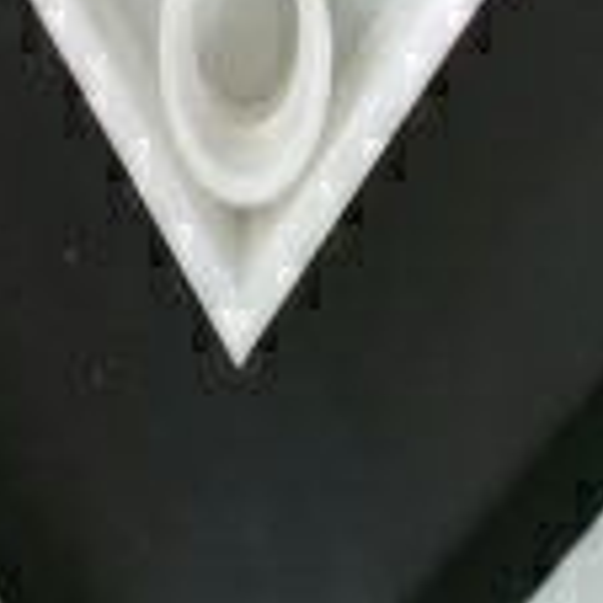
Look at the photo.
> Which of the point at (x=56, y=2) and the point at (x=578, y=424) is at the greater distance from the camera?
The point at (x=578, y=424).
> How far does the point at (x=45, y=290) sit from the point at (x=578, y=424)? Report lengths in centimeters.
13.2 centimeters.
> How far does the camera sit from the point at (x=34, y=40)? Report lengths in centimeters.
18.9 centimeters.
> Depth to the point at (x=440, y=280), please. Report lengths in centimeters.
20.5 centimeters.
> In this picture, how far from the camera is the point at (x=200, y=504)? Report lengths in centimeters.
21.3 centimeters.
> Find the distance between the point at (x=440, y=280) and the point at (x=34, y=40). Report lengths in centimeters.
10.0 centimeters.
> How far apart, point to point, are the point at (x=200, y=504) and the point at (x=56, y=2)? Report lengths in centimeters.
8.0 centimeters.
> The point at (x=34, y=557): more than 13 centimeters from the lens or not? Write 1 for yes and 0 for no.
1
